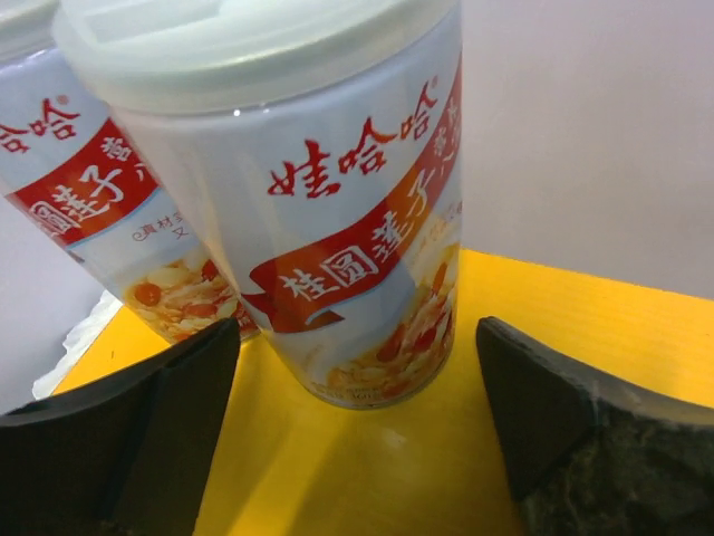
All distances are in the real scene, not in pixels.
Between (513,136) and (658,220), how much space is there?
14.8cm

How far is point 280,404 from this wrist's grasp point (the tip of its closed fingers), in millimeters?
38

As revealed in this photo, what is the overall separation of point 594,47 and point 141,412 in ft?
1.162

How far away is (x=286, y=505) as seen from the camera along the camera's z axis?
13.2 cm

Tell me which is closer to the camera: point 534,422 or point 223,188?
point 223,188

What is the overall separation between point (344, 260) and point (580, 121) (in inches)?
13.60

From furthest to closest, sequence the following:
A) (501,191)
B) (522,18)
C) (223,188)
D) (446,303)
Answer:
1. (501,191)
2. (522,18)
3. (446,303)
4. (223,188)

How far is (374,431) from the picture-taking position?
141 millimetres

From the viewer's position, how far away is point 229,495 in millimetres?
137

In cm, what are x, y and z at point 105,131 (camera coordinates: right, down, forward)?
(-5.5, -3.1, 9.4)

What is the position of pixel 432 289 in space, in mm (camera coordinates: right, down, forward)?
(18, 4, 108)

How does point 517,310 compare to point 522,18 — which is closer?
point 517,310

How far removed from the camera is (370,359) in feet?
0.373

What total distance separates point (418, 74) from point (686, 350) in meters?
0.134

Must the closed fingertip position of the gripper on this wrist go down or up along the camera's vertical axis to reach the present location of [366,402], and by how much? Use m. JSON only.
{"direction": "down", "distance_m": 0.023}

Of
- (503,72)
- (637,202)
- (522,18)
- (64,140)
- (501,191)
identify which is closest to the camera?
(64,140)

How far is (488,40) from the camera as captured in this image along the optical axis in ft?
1.107

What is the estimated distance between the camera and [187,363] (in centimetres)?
10.6

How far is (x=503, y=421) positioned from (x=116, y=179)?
0.119 meters

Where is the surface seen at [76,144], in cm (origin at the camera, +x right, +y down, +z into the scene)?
(-6.2, -2.8, 9.4)

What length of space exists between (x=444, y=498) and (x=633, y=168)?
1.123ft

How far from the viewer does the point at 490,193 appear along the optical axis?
0.461 meters

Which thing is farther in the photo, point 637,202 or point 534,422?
point 637,202

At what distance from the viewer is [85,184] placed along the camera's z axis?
10.1 cm

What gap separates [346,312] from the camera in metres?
0.095

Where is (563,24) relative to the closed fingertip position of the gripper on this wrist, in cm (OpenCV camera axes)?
(14.3, -19.3, 15.3)

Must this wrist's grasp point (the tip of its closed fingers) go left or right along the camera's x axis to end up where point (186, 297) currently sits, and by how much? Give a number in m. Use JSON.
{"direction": "left", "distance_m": 0.055}
